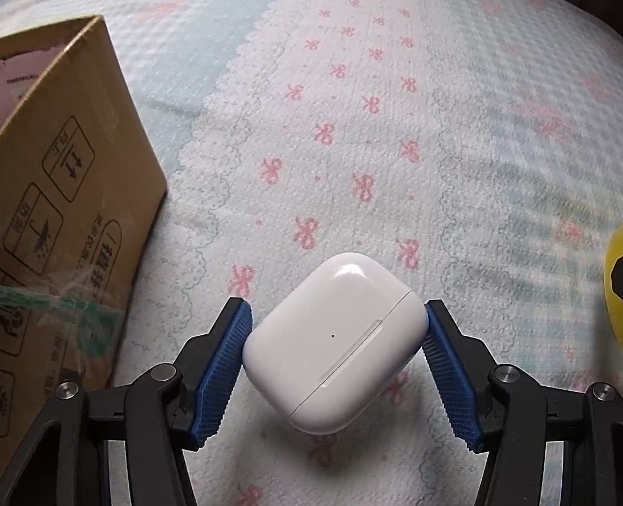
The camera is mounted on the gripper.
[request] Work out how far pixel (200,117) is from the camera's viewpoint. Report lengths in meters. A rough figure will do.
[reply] 0.19
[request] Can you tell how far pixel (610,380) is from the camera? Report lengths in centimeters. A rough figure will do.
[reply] 12
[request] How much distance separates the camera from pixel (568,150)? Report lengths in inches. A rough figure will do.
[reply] 7
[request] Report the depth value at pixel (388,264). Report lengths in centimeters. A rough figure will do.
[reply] 15
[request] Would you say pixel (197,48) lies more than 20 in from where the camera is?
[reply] No
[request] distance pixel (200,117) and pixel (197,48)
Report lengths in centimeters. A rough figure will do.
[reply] 8
